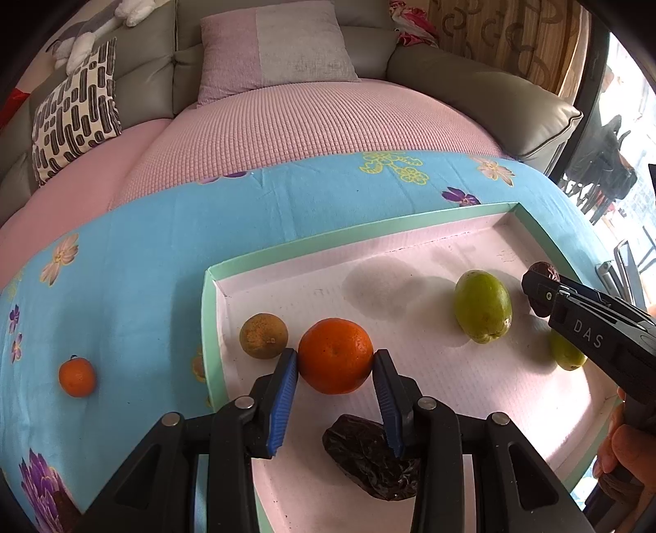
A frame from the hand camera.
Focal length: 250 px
Looking through the camera, the tray at (213, 328) is about 5.0 inches away.
The camera's distance to the spot at pixel (251, 328) comes out to 5.0 inches.
Of the spot at pixel (293, 292) and the spot at pixel (405, 167), the one in front from the camera's view is the spot at pixel (293, 292).
In this image, the depth of the spot at pixel (426, 347) is roughly 5.7 inches.
From where the picture was taken, the spot at pixel (381, 307) is about 6.3 inches away.
The range from the camera to the spot at pixel (434, 311) is 6.3 inches.
The estimated depth of the spot at pixel (173, 404) from the camera is 4.8 inches.
